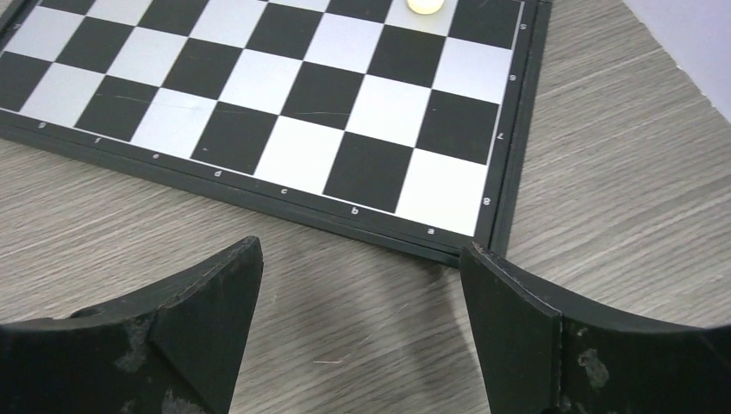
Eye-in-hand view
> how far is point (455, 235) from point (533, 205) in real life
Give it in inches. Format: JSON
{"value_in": 2.0}
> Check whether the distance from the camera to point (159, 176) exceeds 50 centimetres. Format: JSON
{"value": false}
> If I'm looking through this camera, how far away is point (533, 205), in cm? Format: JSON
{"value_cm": 19.0}
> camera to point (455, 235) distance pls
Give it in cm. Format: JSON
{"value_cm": 16.9}
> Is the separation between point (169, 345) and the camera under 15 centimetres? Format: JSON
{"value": true}
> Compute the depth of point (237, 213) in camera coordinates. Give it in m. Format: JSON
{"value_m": 0.199}
